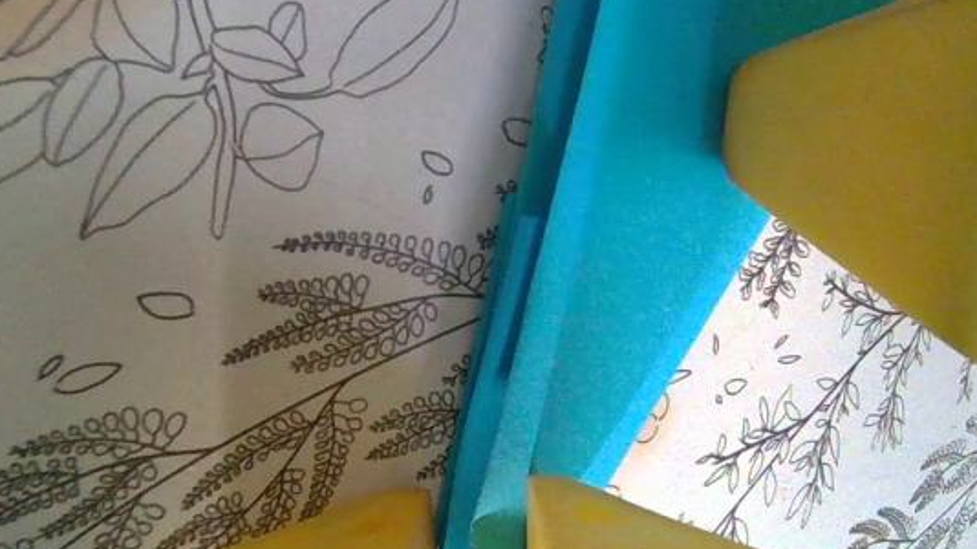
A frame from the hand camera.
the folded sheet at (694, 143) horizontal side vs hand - right
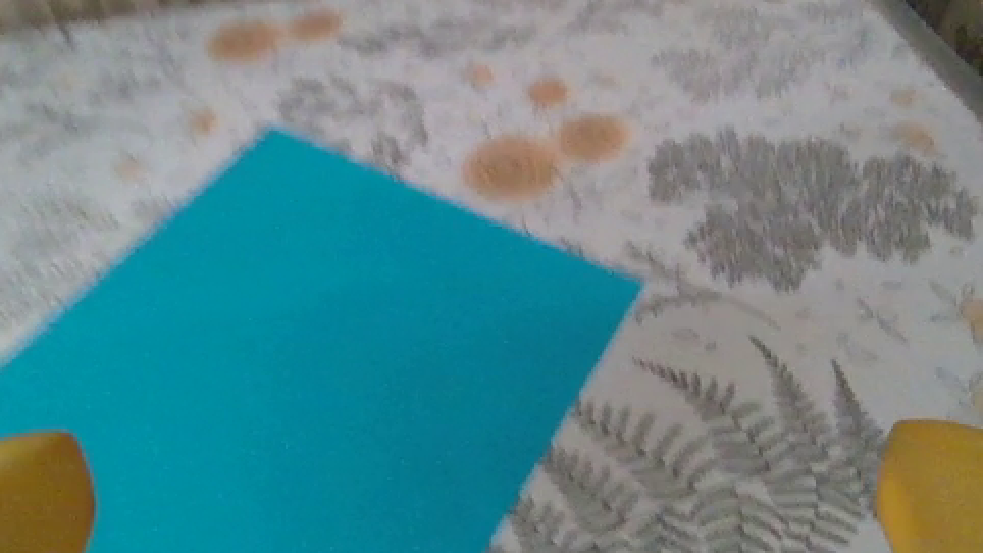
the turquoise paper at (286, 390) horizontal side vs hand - left
